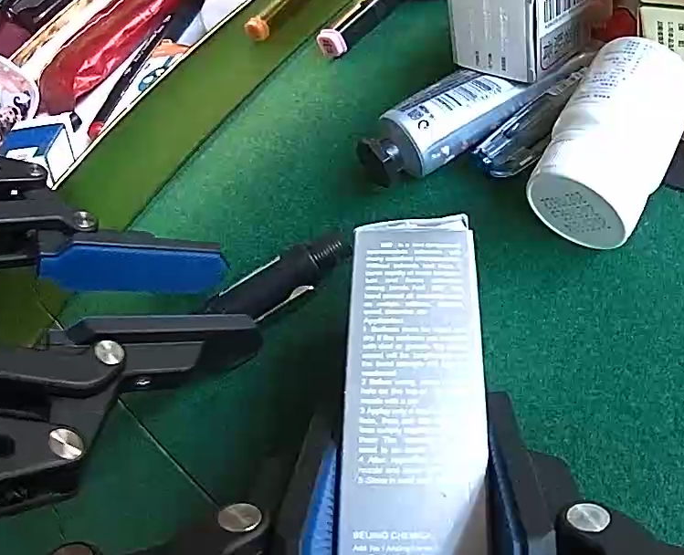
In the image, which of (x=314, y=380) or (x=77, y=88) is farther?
(x=77, y=88)

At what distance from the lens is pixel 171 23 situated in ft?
1.036

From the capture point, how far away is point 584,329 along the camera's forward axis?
0.419 ft

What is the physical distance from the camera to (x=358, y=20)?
9.43 inches

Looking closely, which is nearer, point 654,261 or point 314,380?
point 654,261

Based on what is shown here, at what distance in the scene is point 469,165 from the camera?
17.3cm

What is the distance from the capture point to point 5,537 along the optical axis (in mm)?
159

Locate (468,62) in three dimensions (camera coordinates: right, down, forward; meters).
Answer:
(0.040, -0.071, 0.174)

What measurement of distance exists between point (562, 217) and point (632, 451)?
6.1cm

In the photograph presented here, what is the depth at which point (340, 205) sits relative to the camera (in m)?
0.185

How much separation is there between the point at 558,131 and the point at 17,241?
0.478 ft

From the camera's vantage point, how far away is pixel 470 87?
0.169 metres

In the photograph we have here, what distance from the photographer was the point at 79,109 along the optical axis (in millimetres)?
313

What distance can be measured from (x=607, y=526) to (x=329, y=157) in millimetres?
161

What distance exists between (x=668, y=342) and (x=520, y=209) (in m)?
0.059

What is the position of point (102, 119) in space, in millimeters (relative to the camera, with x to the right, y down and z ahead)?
(-127, -82, 270)

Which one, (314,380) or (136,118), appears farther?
(136,118)

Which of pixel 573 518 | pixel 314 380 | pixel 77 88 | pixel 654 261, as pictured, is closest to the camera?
pixel 573 518

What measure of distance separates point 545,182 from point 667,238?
0.127 ft

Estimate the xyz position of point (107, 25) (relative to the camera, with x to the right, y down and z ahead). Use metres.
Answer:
(-0.166, -0.171, 0.338)

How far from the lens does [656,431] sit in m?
0.106

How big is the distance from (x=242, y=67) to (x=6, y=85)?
0.200 m

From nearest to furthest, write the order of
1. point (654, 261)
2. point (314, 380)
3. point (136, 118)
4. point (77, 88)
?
1. point (654, 261)
2. point (314, 380)
3. point (136, 118)
4. point (77, 88)
